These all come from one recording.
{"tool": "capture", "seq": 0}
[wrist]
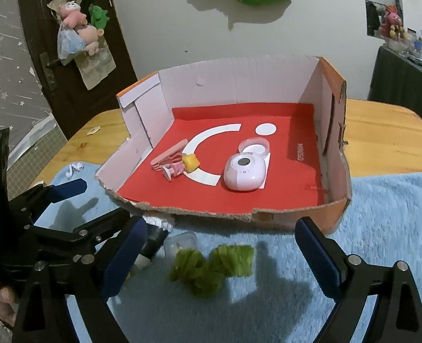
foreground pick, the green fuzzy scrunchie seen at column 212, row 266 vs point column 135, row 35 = green fuzzy scrunchie seen at column 212, row 266
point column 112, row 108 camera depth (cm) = 129.6
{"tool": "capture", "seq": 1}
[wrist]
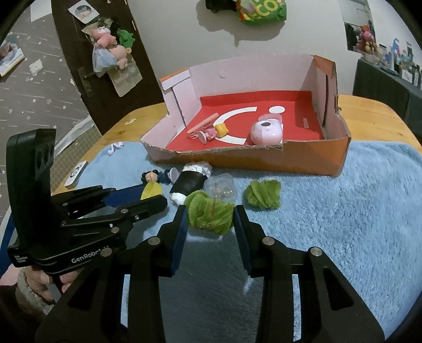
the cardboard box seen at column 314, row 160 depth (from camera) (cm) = 14.1
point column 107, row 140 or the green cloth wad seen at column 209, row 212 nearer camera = green cloth wad seen at column 209, row 212
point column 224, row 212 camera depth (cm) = 11.2
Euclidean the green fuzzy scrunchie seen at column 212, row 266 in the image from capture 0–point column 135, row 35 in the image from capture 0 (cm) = 165.3
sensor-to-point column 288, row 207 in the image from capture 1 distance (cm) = 14.6
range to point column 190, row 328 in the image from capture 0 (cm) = 12.2
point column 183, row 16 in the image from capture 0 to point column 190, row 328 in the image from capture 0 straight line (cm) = 145.9
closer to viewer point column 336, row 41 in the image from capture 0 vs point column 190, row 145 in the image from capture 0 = point column 190, row 145 in the image from capture 0
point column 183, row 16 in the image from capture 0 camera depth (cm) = 98.5
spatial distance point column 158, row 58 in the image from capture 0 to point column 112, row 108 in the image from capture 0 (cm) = 52.2
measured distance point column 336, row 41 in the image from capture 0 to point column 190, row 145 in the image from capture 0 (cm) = 116.8
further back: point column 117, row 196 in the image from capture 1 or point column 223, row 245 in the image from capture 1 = point column 117, row 196 in the image from capture 1
